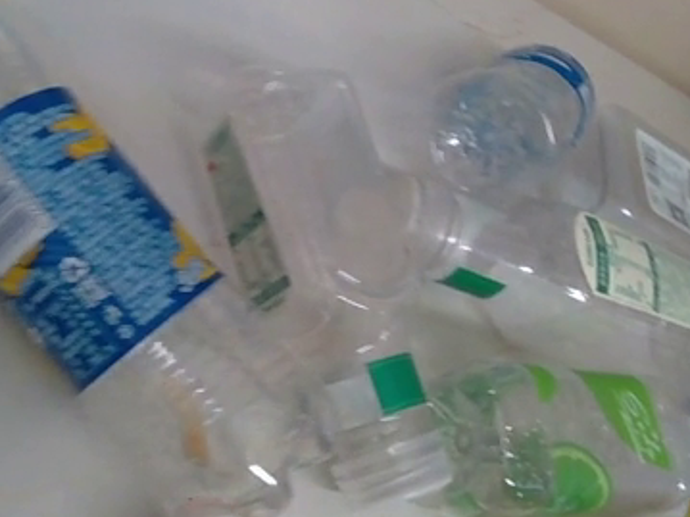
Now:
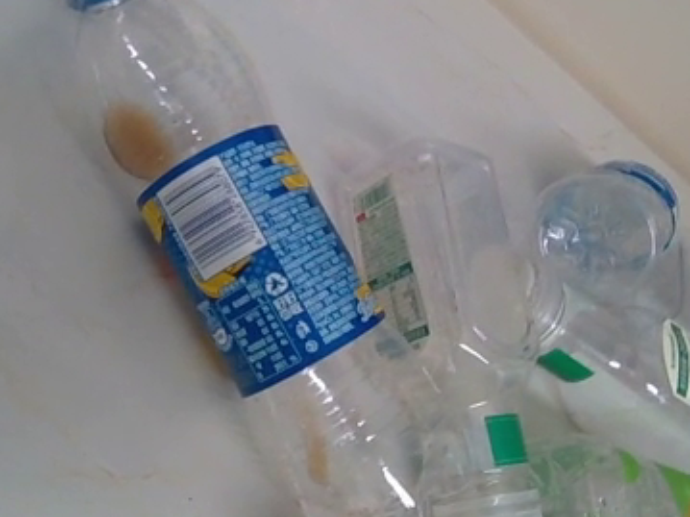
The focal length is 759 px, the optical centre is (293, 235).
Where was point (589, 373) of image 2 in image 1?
[500, 287]
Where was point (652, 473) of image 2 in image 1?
[572, 385]
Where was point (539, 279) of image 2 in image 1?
[426, 197]
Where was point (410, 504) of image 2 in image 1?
[273, 482]
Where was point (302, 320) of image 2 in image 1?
[111, 304]
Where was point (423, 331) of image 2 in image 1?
[284, 282]
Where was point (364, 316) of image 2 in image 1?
[186, 285]
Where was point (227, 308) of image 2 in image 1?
[29, 305]
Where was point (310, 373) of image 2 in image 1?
[131, 361]
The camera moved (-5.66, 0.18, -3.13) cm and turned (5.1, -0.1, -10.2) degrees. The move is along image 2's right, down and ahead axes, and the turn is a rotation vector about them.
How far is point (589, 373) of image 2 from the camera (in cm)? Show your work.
In image 1: (500, 287)
Lens distortion: small
Corrected for the turn = (500, 287) rotated by (-5.1, 0.1, 10.2) degrees = (485, 392)
Disparity in x = 485 - 589 = -104 px
Pixels from centre = 485 - 293 = 192 px
Depth = (focal length × move right - pixels from centre × move ahead) / disparity = (759 × (-5.66) - 192 × (-3.13)) / (-104) = (-4295.94 - (-600.96)) / (-104) = -3694.98 / (-104) = 35.5 cm
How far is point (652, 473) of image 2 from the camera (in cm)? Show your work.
In image 1: (572, 385)
Lens distortion: small
Corrected for the turn = (572, 385) rotated by (-5.1, 0.1, 10.2) degrees = (543, 505)
Disparity in x = 543 - 652 = -109 px
Pixels from centre = 543 - 293 = 250 px
Depth = (focal length × move right - pixels from centre × move ahead) / disparity = (759 × (-5.66) - 250 × (-3.13)) / (-109) = (-4295.94 - (-782.5)) / (-109) = -3513.44 / (-109) = 32.2 cm
